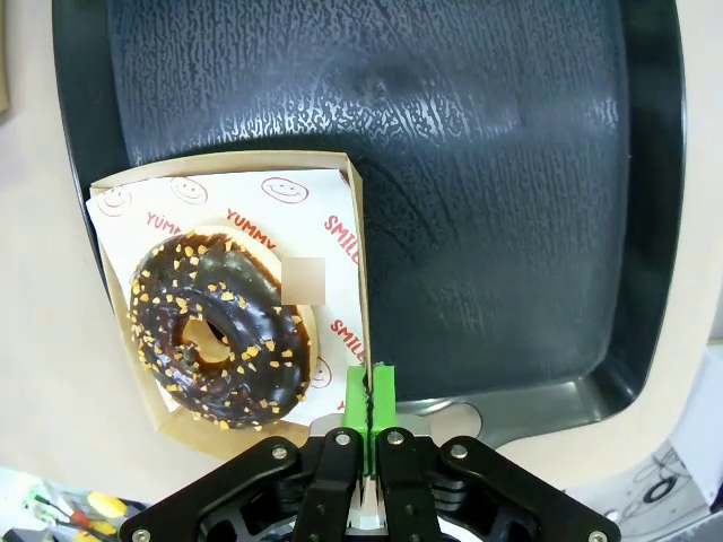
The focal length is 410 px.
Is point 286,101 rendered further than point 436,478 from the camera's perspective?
Yes

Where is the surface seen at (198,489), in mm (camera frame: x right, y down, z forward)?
(-38, 48, 81)

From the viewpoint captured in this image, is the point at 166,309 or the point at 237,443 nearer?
the point at 166,309

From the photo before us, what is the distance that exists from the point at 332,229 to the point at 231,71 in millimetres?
90

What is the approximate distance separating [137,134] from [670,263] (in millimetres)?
273

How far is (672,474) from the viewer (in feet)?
5.236

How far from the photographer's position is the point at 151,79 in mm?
159

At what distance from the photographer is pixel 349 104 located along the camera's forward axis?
0.545ft

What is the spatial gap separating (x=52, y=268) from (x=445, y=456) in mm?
253

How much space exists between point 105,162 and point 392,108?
13.8 cm

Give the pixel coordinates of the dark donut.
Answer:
(217, 331)

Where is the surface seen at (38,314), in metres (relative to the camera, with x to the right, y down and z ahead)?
(-0.229, 0.024, 0.224)

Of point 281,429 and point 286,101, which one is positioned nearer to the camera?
point 286,101

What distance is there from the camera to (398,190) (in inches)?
7.15

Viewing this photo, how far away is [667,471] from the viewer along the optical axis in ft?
5.168

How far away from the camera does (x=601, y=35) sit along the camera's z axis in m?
0.147

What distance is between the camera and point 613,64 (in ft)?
0.501

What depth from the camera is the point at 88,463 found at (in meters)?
0.290
